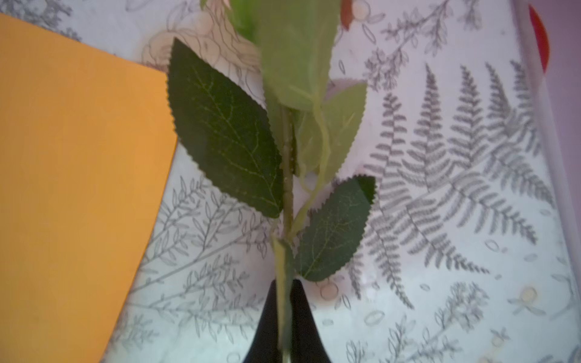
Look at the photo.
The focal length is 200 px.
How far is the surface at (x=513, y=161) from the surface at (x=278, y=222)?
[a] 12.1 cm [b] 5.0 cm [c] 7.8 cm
a
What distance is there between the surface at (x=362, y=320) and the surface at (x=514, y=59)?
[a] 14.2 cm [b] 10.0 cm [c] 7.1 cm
a
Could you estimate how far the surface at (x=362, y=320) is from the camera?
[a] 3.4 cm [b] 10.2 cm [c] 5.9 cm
b
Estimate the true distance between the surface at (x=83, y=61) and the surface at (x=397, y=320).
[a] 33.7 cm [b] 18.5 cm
b
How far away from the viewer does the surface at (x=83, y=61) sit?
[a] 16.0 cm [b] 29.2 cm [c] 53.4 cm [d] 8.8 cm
d
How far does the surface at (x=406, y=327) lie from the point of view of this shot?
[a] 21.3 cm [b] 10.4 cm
b
